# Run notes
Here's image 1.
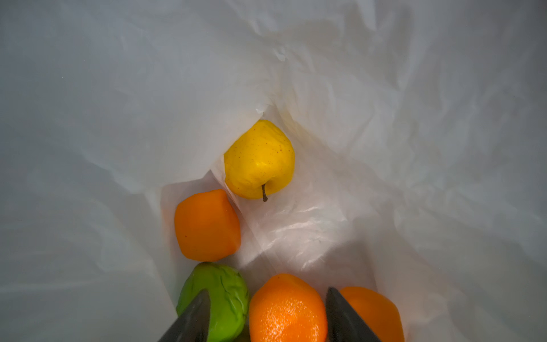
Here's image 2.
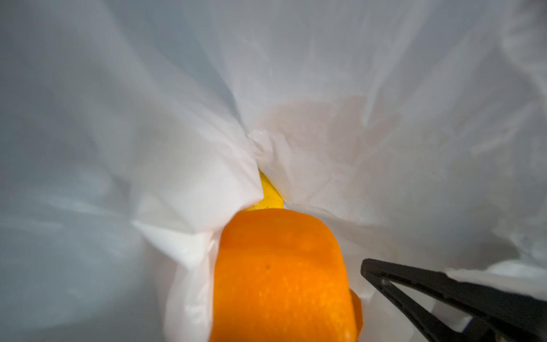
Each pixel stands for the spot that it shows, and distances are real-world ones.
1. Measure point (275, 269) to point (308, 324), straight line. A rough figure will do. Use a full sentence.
The distance from point (275, 269) to point (308, 324) is 0.03 m.
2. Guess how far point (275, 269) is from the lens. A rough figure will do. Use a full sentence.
The camera sees point (275, 269) at a depth of 0.06 m.
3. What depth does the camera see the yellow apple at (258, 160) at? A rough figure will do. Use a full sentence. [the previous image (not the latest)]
The yellow apple at (258, 160) is at a depth of 0.17 m.
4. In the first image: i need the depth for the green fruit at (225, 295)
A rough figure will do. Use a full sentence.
The depth of the green fruit at (225, 295) is 0.17 m.
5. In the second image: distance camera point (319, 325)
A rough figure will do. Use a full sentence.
The depth at point (319, 325) is 0.06 m.
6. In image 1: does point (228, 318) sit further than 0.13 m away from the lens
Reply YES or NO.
YES
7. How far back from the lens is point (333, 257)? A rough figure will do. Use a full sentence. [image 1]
From the lens, point (333, 257) is about 0.22 m away.
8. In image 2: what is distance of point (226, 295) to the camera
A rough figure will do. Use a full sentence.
In camera coordinates, point (226, 295) has a depth of 0.06 m.
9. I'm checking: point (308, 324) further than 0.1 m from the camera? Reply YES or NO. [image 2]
NO
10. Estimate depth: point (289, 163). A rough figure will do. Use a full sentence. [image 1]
The estimated depth of point (289, 163) from the camera is 0.18 m.
